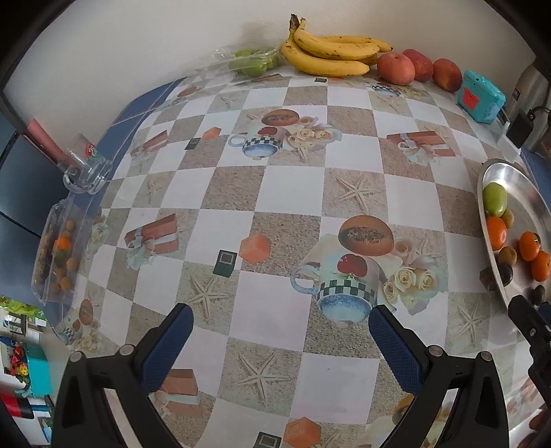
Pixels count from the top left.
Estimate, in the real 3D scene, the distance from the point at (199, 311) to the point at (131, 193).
22.5 cm

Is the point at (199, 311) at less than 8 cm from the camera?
no

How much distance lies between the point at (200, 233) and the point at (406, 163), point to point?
24.6 cm

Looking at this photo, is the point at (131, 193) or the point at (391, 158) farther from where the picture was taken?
the point at (131, 193)

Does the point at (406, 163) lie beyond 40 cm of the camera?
no

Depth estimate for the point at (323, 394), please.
13.9 cm

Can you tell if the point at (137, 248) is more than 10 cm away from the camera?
yes

